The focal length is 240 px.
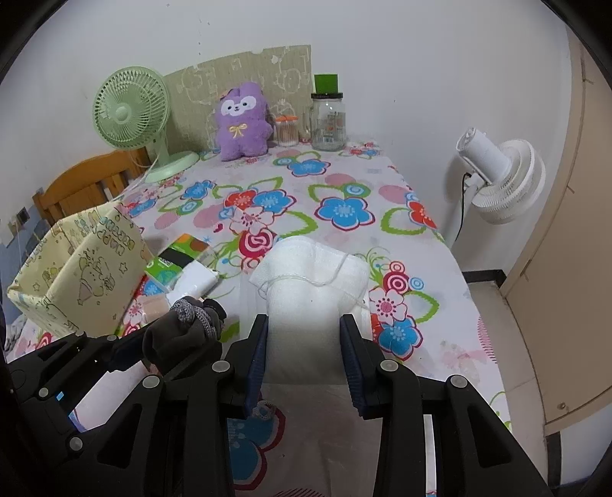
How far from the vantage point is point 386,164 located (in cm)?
43.7

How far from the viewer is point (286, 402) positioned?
15.0 centimetres

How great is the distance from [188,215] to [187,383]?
0.333 m

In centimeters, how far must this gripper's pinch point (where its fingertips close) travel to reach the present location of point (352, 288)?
3.4

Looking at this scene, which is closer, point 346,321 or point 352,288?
point 346,321

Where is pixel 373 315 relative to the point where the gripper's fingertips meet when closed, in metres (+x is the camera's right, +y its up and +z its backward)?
(0.060, -0.011, -0.068)

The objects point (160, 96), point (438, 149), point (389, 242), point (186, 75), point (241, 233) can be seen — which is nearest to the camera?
point (389, 242)

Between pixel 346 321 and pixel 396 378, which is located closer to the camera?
pixel 396 378

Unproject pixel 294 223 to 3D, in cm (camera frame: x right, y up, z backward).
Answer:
(-1.3, 5.0, -30.3)

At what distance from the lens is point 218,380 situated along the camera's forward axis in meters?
0.069

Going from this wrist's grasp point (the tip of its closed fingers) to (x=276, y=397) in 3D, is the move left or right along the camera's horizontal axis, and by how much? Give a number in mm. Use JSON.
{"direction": "left", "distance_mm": 21}

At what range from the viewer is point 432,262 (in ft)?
0.777

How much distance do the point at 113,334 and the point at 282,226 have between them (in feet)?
0.813

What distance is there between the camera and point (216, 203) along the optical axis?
36.4 cm

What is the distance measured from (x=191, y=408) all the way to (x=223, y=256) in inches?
8.93

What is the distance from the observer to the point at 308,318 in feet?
0.360

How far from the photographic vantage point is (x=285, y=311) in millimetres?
113

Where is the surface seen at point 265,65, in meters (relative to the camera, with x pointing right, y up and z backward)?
(-0.103, 0.519, -0.457)

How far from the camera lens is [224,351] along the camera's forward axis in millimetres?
181

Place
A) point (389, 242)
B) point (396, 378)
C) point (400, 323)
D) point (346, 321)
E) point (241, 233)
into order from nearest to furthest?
point (396, 378) < point (346, 321) < point (400, 323) < point (389, 242) < point (241, 233)

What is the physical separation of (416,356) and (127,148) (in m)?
0.676

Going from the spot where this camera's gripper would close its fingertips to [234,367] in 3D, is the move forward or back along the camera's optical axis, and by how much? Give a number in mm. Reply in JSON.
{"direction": "back", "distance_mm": 52}

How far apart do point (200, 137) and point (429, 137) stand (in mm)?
702

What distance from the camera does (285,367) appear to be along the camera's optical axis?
11.1 cm

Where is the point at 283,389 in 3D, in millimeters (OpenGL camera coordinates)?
(-16, -95, -157)

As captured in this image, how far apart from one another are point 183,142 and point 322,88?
1.521 feet
